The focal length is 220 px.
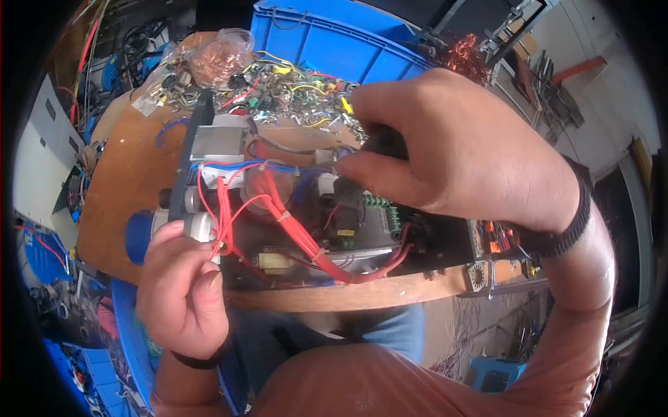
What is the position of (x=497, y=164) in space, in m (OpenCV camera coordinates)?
(0.064, -0.016, 0.069)

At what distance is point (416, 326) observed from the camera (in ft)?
1.789

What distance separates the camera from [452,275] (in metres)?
0.461

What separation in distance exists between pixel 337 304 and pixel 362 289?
5.6 centimetres

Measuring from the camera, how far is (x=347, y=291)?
356 mm

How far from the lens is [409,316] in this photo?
56.6 cm

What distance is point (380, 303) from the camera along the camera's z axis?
14.54 inches

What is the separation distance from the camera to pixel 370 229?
0.272m

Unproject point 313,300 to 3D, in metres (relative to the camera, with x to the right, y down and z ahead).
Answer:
(-0.045, 0.163, 0.334)

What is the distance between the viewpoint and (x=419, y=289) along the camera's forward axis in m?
0.410

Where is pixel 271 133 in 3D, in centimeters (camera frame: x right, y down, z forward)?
(-14.4, -14.6, 41.6)

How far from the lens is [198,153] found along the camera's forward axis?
0.571ft

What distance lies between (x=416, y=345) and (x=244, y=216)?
567 millimetres

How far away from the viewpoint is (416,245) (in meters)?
0.314

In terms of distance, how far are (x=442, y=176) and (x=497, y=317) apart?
2.220 metres
